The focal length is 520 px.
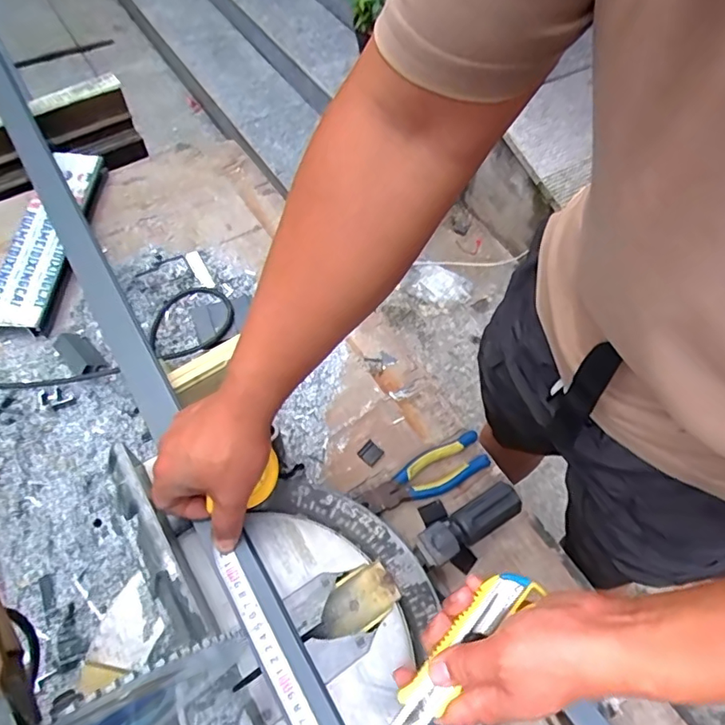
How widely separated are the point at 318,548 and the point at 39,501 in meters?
0.331

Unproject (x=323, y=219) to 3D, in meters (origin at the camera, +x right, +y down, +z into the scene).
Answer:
(-0.025, -0.091, 0.330)

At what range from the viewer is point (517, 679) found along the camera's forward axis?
33.7 cm

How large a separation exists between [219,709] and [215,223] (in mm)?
659

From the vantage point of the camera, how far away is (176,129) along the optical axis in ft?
7.258

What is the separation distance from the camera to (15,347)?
70.6 cm

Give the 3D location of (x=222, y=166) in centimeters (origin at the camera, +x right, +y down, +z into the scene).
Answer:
(-24.5, -34.2, 90.8)

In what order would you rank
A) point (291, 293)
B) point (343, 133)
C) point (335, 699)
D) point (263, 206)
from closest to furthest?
point (343, 133)
point (291, 293)
point (335, 699)
point (263, 206)

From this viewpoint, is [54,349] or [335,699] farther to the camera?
[54,349]

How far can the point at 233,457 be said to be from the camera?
1.388 feet

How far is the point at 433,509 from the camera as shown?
23.95 inches

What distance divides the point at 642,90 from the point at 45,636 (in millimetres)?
644

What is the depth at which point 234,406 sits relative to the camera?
404mm

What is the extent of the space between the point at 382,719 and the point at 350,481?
248mm

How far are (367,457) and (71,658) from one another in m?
0.359

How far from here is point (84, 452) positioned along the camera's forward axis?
2.045ft

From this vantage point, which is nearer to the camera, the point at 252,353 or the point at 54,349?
the point at 252,353

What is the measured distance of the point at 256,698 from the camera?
1.469 ft

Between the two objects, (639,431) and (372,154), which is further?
(639,431)

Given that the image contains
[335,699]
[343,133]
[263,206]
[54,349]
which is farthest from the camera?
[263,206]

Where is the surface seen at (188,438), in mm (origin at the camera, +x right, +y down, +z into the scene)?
(-142, 63, 427)

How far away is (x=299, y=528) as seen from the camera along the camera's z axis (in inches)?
20.48

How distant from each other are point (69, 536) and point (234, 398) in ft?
1.043
